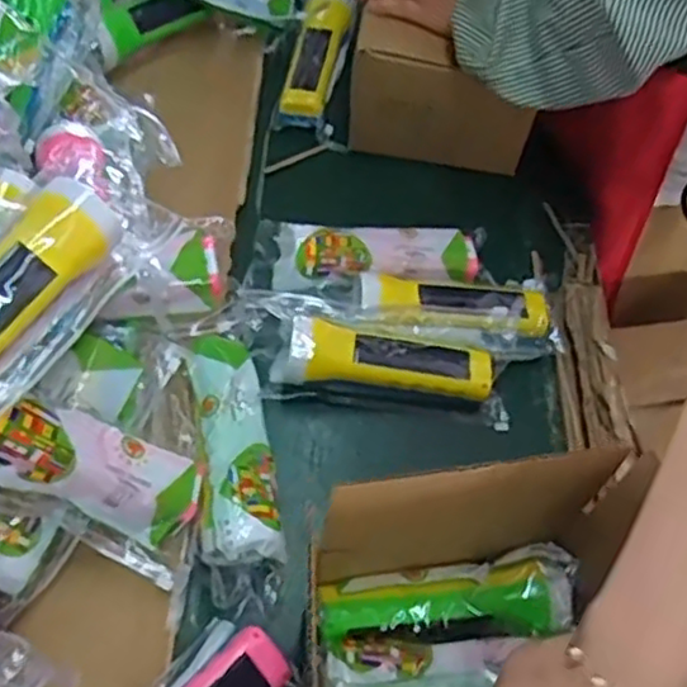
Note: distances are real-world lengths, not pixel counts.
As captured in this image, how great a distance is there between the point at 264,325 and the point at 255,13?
13.91 inches

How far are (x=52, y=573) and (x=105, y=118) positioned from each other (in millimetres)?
342

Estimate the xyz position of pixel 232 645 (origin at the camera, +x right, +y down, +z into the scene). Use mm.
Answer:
(-68, 185, 478)

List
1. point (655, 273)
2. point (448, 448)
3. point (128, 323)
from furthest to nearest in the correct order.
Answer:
point (655, 273) → point (448, 448) → point (128, 323)

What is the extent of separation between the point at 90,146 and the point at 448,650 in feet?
1.431

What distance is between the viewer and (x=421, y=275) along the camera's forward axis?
26.02 inches

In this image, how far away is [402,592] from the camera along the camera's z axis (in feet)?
1.617

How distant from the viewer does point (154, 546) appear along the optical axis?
1.691ft

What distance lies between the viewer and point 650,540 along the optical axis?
33.2 centimetres

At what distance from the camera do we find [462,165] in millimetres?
773

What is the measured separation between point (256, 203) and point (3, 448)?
36.1cm

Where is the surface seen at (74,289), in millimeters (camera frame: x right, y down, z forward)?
(-162, -32, 476)

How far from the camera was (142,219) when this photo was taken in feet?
1.863

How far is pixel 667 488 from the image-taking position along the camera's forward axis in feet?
1.074

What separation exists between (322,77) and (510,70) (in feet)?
0.645

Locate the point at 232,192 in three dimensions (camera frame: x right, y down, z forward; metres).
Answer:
(-0.099, -0.135, 0.712)

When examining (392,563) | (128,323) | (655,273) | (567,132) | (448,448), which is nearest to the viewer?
(392,563)

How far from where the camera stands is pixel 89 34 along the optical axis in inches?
26.41

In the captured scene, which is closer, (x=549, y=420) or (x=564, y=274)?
(x=549, y=420)

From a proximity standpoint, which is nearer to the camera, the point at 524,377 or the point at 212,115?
the point at 524,377

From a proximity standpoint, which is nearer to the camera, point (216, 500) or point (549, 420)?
point (216, 500)

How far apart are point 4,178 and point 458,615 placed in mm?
410

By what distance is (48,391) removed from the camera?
1.680 feet
